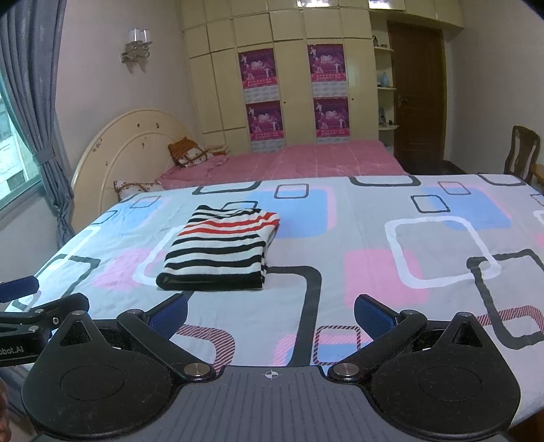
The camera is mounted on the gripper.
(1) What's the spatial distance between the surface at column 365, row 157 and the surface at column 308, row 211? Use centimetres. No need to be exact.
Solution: The distance is about 35 centimetres.
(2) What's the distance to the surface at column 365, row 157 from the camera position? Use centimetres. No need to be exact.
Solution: That's 49 centimetres.
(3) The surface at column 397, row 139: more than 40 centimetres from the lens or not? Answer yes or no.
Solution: Yes
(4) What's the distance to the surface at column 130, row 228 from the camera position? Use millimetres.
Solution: It's about 230 millimetres away.
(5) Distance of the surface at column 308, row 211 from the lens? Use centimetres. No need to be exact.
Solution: Its depth is about 21 centimetres.
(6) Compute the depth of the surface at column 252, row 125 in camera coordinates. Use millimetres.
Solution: Looks like 684 millimetres.
